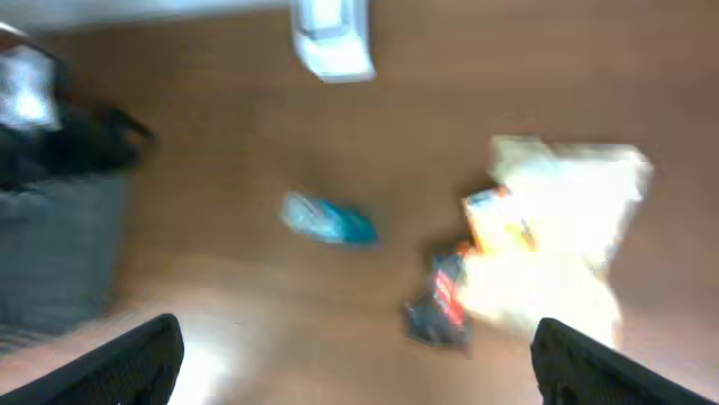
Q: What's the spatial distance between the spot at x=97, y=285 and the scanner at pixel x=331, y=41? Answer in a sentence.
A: The spot at x=97, y=285 and the scanner at pixel x=331, y=41 sit about 55.1 centimetres from each other.
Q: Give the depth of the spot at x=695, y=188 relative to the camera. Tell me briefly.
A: The depth at the spot at x=695, y=188 is 39.7 centimetres.
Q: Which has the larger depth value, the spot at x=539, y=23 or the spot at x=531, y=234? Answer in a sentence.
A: When the spot at x=539, y=23 and the spot at x=531, y=234 are compared by camera distance, the farther is the spot at x=539, y=23.
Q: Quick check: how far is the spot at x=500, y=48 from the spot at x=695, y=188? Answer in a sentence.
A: Going straight from the spot at x=500, y=48 to the spot at x=695, y=188 covers 27.8 centimetres.
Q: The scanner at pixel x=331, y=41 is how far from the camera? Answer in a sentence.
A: Seen from the camera, the scanner at pixel x=331, y=41 lies at a depth of 49.5 centimetres.
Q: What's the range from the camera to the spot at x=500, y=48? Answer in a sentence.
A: In this image, the depth of the spot at x=500, y=48 is roughly 49.0 centimetres.
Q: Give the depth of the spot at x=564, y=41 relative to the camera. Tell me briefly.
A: The depth of the spot at x=564, y=41 is 46.5 centimetres.
